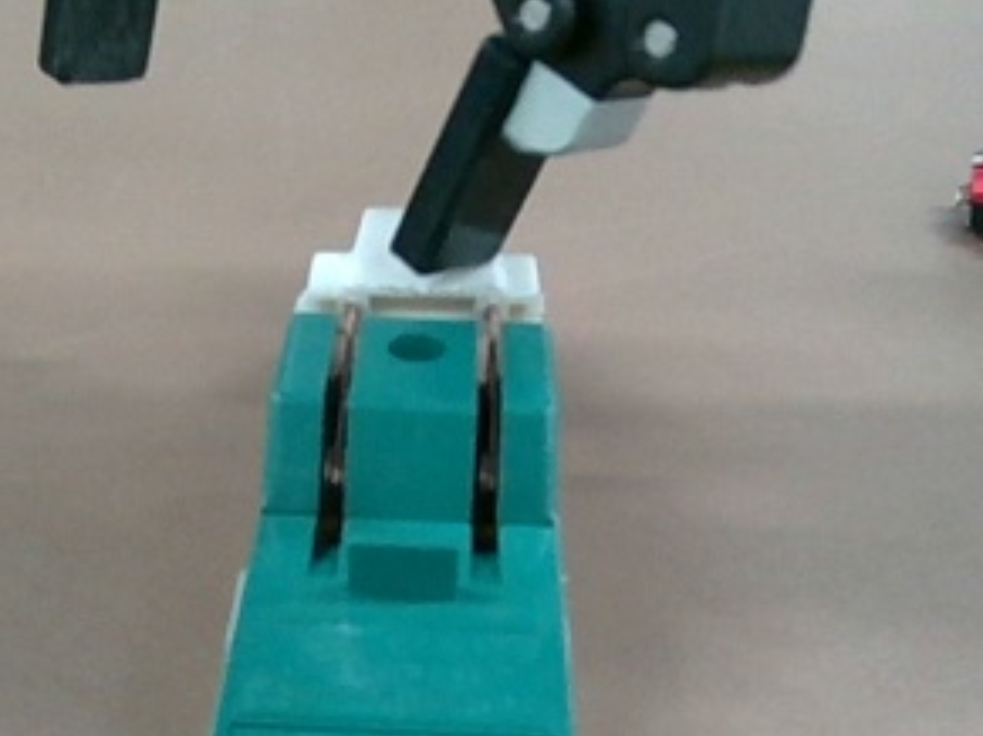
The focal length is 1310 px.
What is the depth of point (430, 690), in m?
0.16
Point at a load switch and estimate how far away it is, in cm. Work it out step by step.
Pixel: (393, 697)
Endpoints: (228, 646), (569, 646)
Size in pixels = 569 - 228 = 341 px
Physical size: about 4.3 cm
Distance from the camera = focal length * physical size / size in pixels = 1310 * 4.3 / 341 = 16.5 cm
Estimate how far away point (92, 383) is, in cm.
28.0
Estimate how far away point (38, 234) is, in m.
0.34
